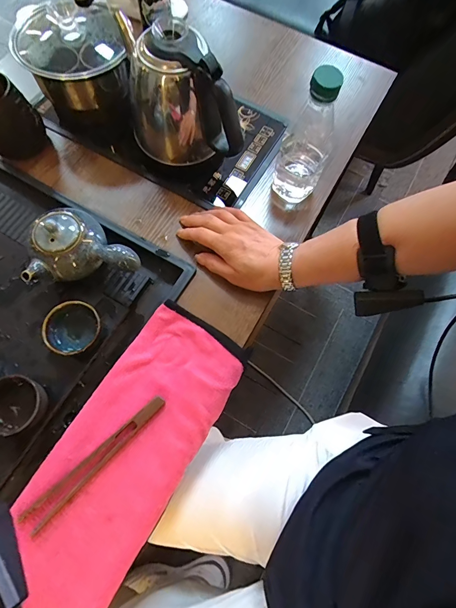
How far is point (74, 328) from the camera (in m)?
0.37
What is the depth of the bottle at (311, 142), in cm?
42.0
